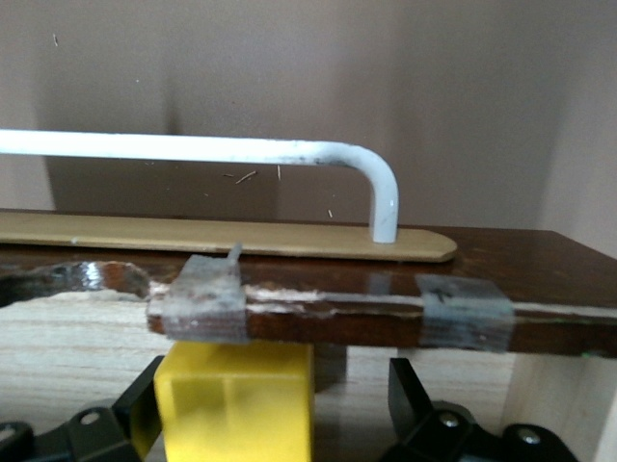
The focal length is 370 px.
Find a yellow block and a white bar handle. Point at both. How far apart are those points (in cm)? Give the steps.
Yellow block: pixel (234, 401), depth ~ 11.9 cm
White bar handle: pixel (15, 141), depth ~ 11.2 cm
Gap in the image plane ~ 10.4 cm
Depth gap = 11.9 - 11.2 = 0.7 cm
Total distance = sqrt(gap in the image plane**2 + depth gap**2) = sqrt(10.4**2 + 0.7**2) = 10.4 cm
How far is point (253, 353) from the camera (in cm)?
12.4
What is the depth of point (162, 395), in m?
0.12
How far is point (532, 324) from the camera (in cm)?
8.4
